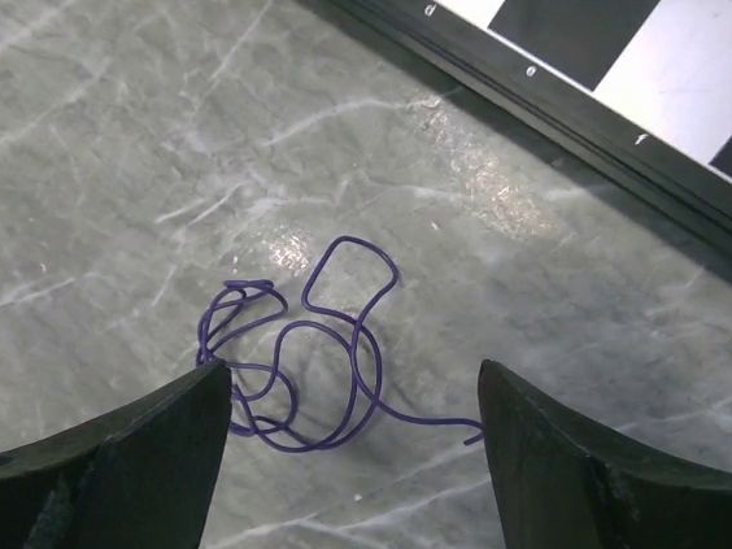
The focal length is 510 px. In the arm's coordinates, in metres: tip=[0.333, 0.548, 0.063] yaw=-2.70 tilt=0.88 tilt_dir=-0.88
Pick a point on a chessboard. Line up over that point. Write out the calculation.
Chessboard: pixel (657, 90)
Going straight down, the gripper lands at: (387, 357)
Offset right in the image ≈ 0.082 m
Offset up in the image ≈ 0.077 m
Image right, in the arm's axes = (cos(yaw), sin(yaw)) = (cos(-2.70), sin(-2.70)) = (-0.904, -0.427)
Image up, in the arm's axes = (-sin(yaw), cos(yaw)) = (0.427, -0.904)
Move = offset right × image right + offset up × image up = 0.082 × (-0.904, -0.427) + 0.077 × (0.427, -0.904) = (-0.041, -0.105) m
Target = tip + move = (0.333, 0.548) + (-0.041, -0.105) = (0.292, 0.443) m
Distance to move = √((-0.041)² + (-0.105)²) = 0.113 m
Already lined up (within 0.02 m)? 0.113 ≥ 0.02, so no
